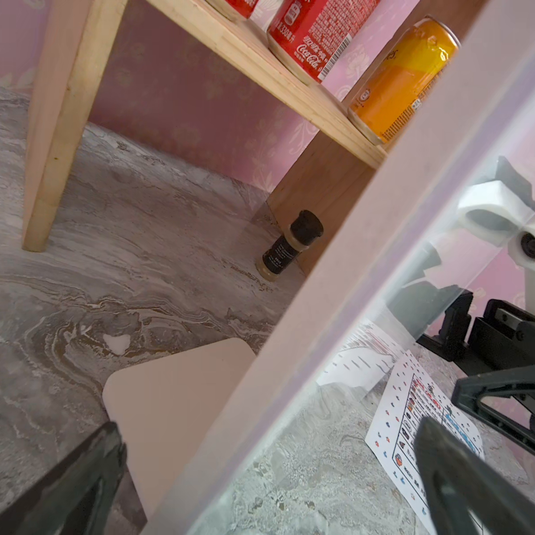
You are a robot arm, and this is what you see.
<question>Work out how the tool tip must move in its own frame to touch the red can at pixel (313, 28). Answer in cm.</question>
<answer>right 3.5 centimetres, up 13.7 centimetres, forward 23.3 centimetres</answer>
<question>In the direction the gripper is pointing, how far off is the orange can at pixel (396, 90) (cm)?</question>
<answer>30.4 centimetres</answer>
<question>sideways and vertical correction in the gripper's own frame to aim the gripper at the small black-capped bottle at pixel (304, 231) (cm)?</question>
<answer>right 4.6 centimetres, down 5.6 centimetres</answer>
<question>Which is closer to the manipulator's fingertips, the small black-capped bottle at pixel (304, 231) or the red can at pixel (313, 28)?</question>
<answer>the red can</answer>
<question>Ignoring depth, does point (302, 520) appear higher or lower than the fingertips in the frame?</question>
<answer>lower</answer>
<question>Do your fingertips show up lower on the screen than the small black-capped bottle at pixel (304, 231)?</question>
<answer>yes</answer>
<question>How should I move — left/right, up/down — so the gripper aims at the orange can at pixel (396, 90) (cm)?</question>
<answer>right 13.6 centimetres, up 9.8 centimetres</answer>
